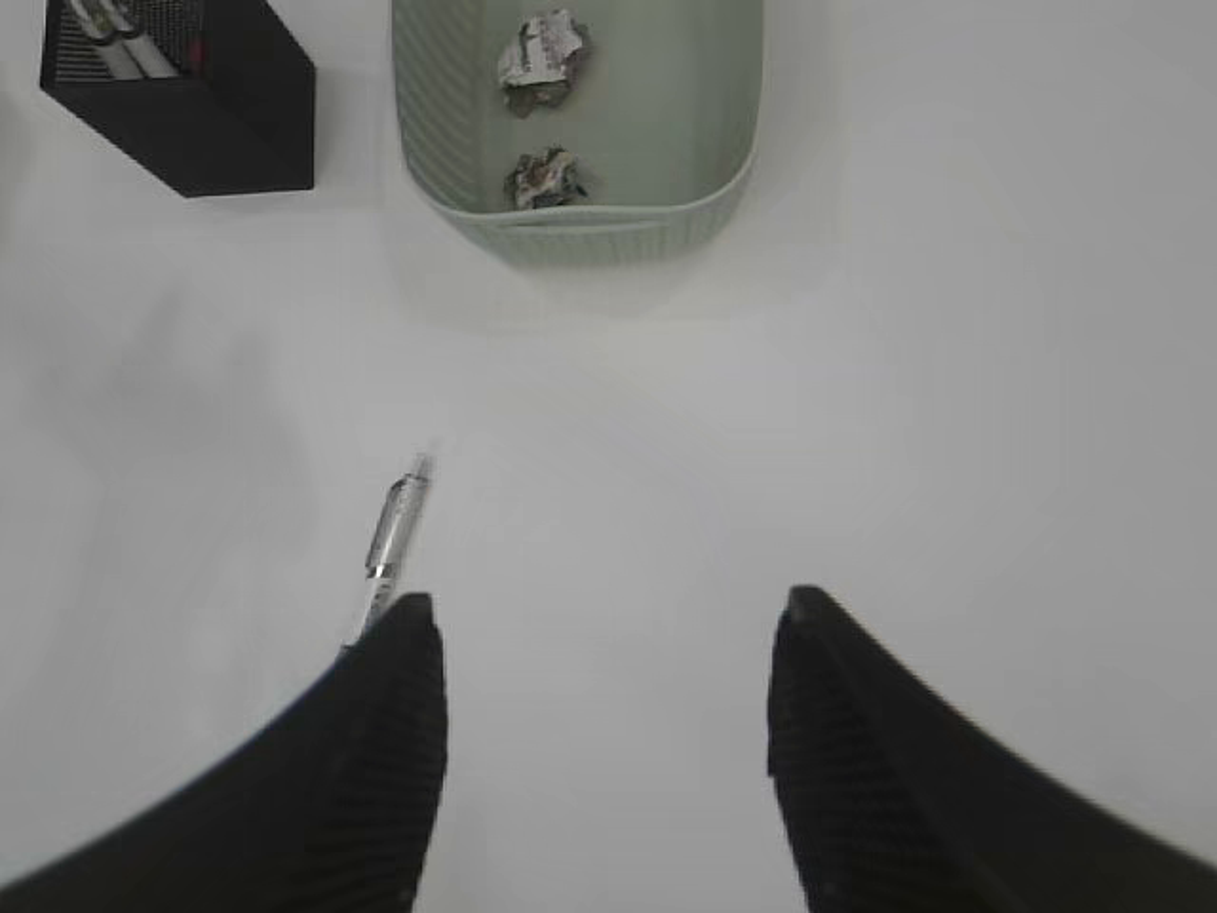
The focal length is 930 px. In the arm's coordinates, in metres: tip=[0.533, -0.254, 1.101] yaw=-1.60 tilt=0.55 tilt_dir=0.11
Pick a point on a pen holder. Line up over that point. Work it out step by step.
Pen holder: at (221, 128)
Spot straight below the gripper: (652, 556)
Offset right in the picture ~ -0.191 m
Offset up in the picture ~ 0.196 m
Picture right, in the arm's axes = (cos(yaw), sin(yaw)) = (cos(-1.60), sin(-1.60)) = (-0.029, -1.000)
Picture up, in the arm's axes = (-sin(yaw), cos(yaw)) = (1.000, -0.029)
Move = offset right * picture right + offset up * picture up = -0.191 * (-0.029, -1.000) + 0.196 * (1.000, -0.029) = (0.202, 0.185) m
Goal = tip + move = (0.533, -0.254) + (0.202, 0.185) = (0.735, -0.069) m
Distance to move = sqrt(0.202**2 + 0.185**2) = 0.274 m
Lined up to begin with (within 0.02 m)? 0.274 >= 0.02, so no
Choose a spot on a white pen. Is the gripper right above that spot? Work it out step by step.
White pen: at (141, 46)
Spot straight below the gripper: (652, 556)
Offset right in the picture ~ -0.226 m
Offset up in the picture ~ 0.233 m
Picture right, in the arm's axes = (cos(yaw), sin(yaw)) = (cos(-1.60), sin(-1.60)) = (-0.029, -1.000)
Picture up, in the arm's axes = (-sin(yaw), cos(yaw)) = (1.000, -0.029)
Move = offset right * picture right + offset up * picture up = -0.226 * (-0.029, -1.000) + 0.233 * (1.000, -0.029) = (0.240, 0.219) m
Goal = tip + move = (0.533, -0.254) + (0.240, 0.219) = (0.773, -0.035) m
Distance to move = sqrt(0.240**2 + 0.219**2) = 0.325 m
Lined up (within 0.02 m)? 0.325 >= 0.02, so no
